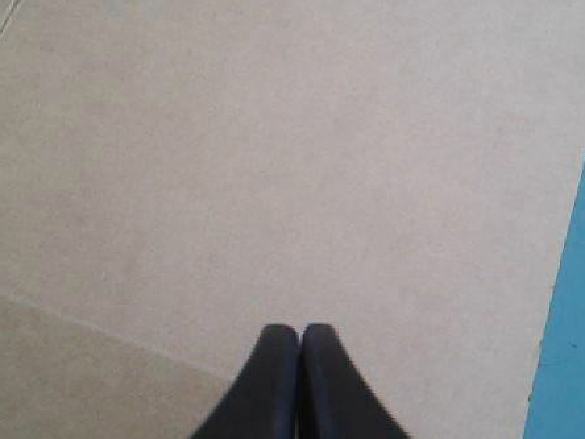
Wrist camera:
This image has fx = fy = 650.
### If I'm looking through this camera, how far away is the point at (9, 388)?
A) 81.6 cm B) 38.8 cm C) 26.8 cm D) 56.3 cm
C)

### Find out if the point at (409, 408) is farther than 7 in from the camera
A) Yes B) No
A)

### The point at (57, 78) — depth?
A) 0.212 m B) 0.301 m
B)

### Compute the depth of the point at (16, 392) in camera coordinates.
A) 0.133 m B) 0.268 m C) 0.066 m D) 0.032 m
B)

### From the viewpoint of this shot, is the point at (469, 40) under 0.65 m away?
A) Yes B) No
A)

